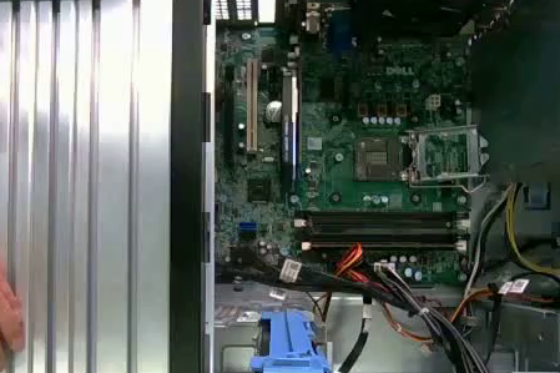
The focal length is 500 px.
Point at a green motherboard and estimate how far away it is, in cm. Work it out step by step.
Location: (384, 129)
Opposite edges: (336, 259), (347, 51)
Apparent span = sqrt((347 - 336)^2 + (259 - 51)^2) = 208 px
Real span: about 19.6 cm
Distance = focal length * real span / apparent span = 500 * 19.6 / 208 = 47.1 cm
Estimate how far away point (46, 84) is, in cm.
48.4
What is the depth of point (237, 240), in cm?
45.8
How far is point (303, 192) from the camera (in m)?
0.462
